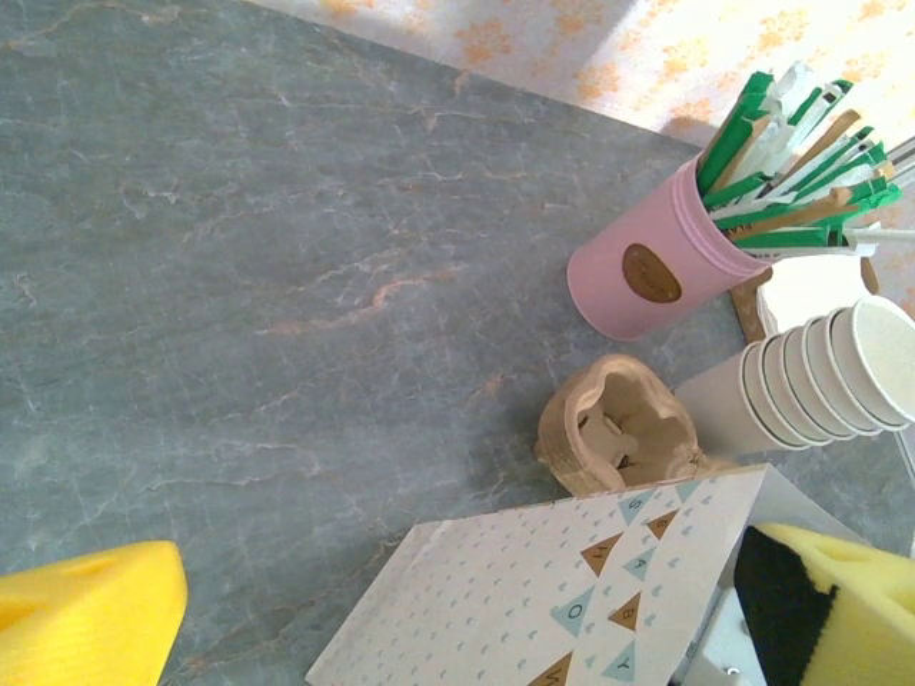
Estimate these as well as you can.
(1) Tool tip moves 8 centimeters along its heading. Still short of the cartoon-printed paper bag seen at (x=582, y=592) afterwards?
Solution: No.
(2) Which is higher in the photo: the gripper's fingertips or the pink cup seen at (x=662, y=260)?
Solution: The pink cup seen at (x=662, y=260).
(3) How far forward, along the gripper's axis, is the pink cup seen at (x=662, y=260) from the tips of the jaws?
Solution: 0.355 meters.
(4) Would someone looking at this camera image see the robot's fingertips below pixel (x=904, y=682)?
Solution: No.
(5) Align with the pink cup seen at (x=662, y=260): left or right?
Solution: Right.
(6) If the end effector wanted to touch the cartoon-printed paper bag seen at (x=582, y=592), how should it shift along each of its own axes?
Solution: 0.038 meters to the right, 0.070 meters down and 0.052 meters forward.
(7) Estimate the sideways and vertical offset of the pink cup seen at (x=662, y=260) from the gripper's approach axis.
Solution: 0.159 meters to the right and 0.059 meters down.
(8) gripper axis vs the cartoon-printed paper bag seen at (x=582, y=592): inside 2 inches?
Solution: No.
